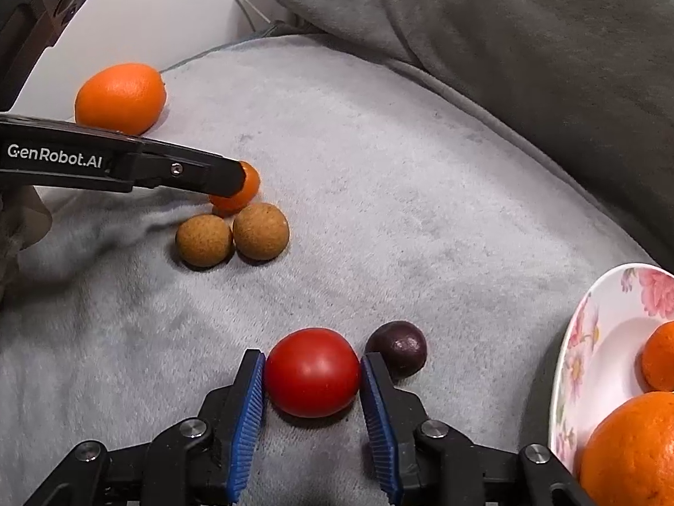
How wide is the red tomato at (311, 369) from the gripper's point of view?
3.1cm
Compare the grey blanket at (422, 211) with the flowered plate at (594, 395): which one is closer to the camera?
1: the grey blanket 2: the flowered plate
2
What distance is the red tomato at (311, 369) from the camera at?
1: 10.6cm 2: 5.3cm 3: 21.1cm 4: 2.7cm
1
